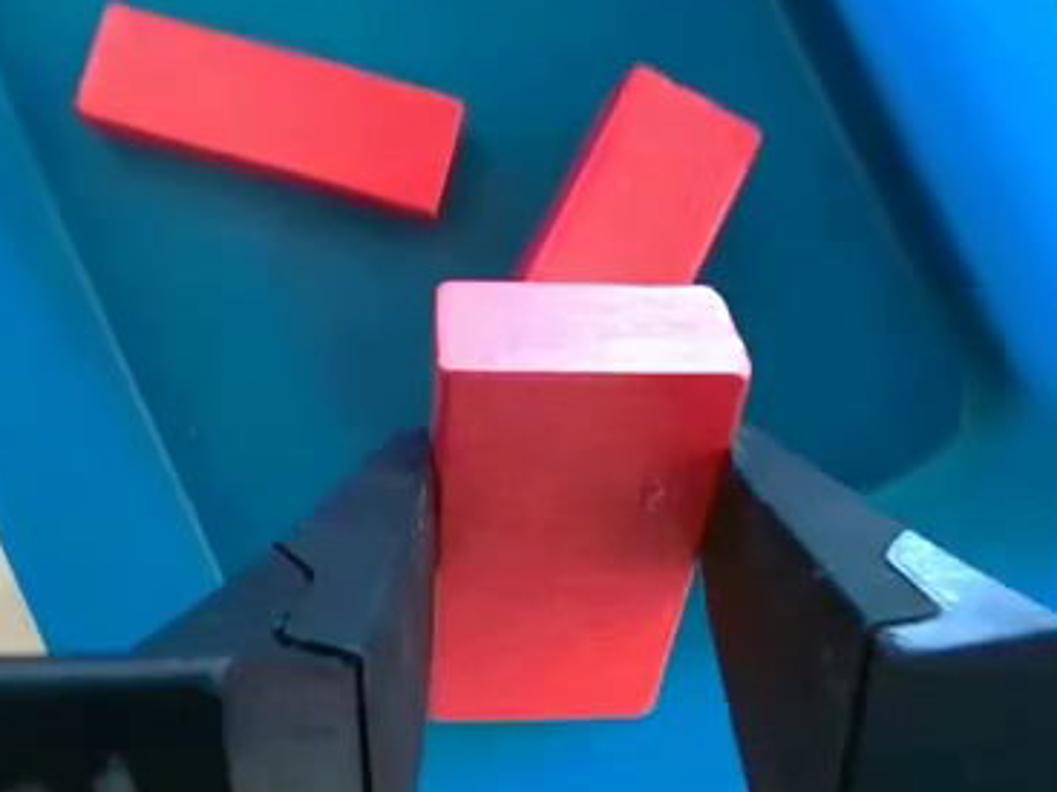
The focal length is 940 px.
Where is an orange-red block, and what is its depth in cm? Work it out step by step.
Location: (655, 182)
Edges: (576, 167), (712, 236)
Size in pixels = √((712 − 576)² + (236 − 167)²) = 153 px
Real size ≈ 2.9 cm
Depth = focal length × real size ÷ size in pixels = 940 × 2.9 ÷ 153 = 17.8 cm
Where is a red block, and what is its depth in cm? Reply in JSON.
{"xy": [588, 384], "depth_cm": 8.6}
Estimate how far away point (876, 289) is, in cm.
21.3
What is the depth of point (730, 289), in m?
0.211
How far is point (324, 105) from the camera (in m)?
0.188
